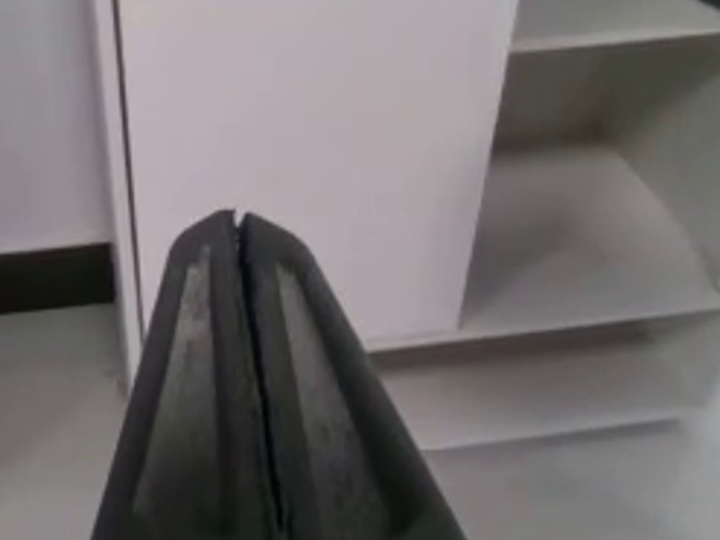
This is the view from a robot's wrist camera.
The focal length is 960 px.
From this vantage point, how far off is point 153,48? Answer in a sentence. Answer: Seen from the camera, point 153,48 lies at a depth of 45.5 cm.
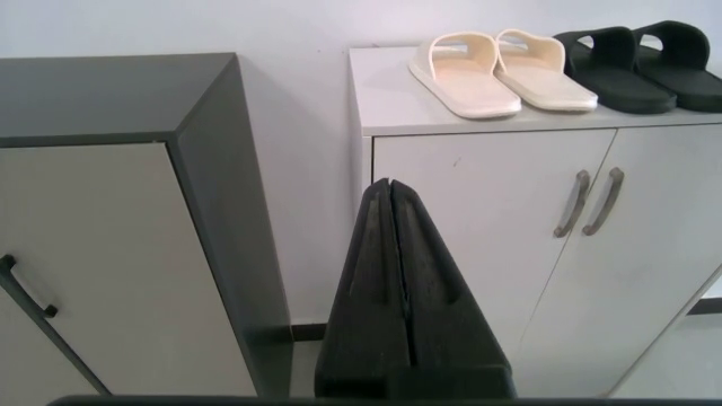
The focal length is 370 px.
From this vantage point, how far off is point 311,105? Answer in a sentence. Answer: Seen from the camera, point 311,105 lies at a depth of 51.1 cm.
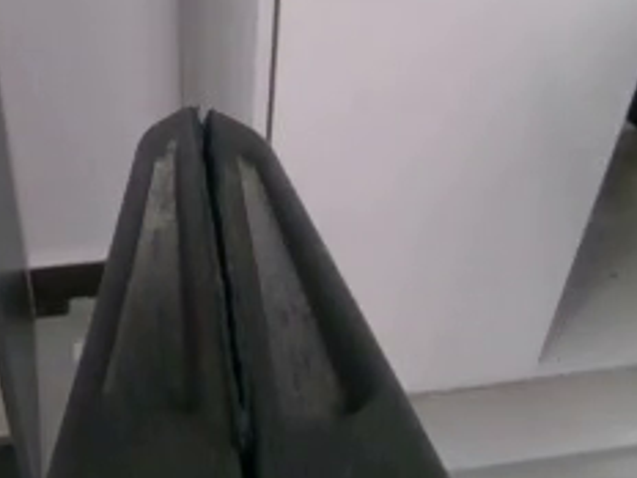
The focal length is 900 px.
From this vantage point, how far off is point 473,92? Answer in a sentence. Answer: Seen from the camera, point 473,92 lies at a depth of 48.3 cm.
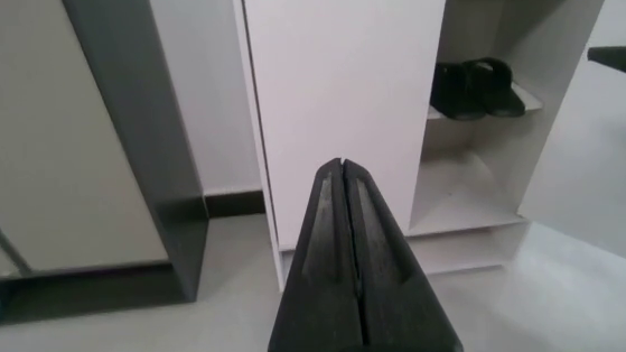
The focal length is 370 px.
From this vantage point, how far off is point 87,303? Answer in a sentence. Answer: Seen from the camera, point 87,303 lies at a depth of 58.8 cm.
